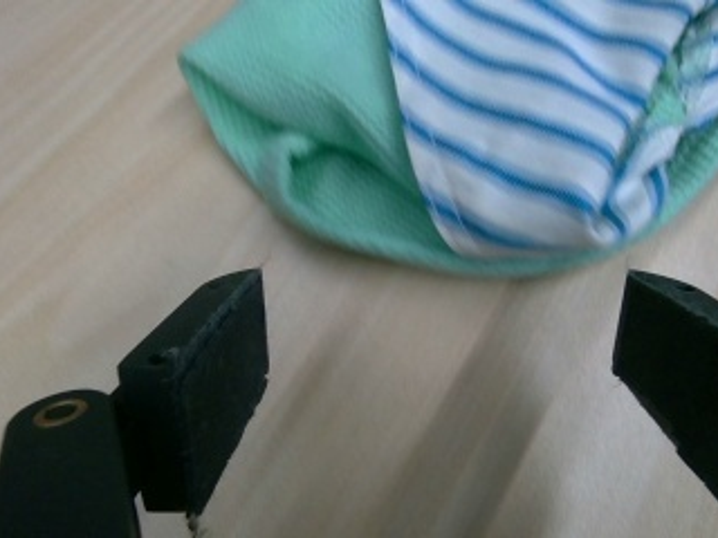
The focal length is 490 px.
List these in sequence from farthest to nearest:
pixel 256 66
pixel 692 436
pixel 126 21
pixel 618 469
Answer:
pixel 126 21 → pixel 256 66 → pixel 618 469 → pixel 692 436

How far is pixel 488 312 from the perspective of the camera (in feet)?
0.423

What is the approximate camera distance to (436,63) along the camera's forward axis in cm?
12.6

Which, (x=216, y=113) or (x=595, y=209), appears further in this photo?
(x=216, y=113)

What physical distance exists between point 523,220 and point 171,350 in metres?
0.088

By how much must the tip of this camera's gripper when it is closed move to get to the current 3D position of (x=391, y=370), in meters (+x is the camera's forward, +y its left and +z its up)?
(0.012, 0.011, -0.019)

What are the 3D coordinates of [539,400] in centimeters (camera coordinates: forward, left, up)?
(12.1, -4.6, -3.4)

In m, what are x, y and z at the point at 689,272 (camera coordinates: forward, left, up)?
(0.131, -0.095, -0.001)

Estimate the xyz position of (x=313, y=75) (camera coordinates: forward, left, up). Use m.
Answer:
(0.131, 0.012, 0.052)

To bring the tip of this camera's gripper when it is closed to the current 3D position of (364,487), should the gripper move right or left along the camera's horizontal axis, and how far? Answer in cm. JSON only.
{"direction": "left", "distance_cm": 1.8}

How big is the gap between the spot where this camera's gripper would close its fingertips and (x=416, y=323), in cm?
1.8

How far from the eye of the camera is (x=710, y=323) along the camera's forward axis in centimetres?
6.9

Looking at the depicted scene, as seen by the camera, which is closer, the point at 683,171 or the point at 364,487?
the point at 364,487

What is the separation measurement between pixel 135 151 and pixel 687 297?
14.5 centimetres

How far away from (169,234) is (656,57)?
143 millimetres

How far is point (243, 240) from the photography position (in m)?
0.138

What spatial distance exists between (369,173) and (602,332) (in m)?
0.078

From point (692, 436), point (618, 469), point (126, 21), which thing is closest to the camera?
point (692, 436)

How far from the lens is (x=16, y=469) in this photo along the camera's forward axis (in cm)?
5.6

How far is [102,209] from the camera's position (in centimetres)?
14.2

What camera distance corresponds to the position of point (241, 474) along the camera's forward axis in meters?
0.118

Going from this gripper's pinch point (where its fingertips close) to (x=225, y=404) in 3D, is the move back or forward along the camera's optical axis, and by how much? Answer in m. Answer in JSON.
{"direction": "back", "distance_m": 0.032}

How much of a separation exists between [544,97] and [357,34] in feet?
0.178

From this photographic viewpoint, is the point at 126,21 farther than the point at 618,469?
Yes

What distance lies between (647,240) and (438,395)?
0.251 feet

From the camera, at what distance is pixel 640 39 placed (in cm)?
12.8

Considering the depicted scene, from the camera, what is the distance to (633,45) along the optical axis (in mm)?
128
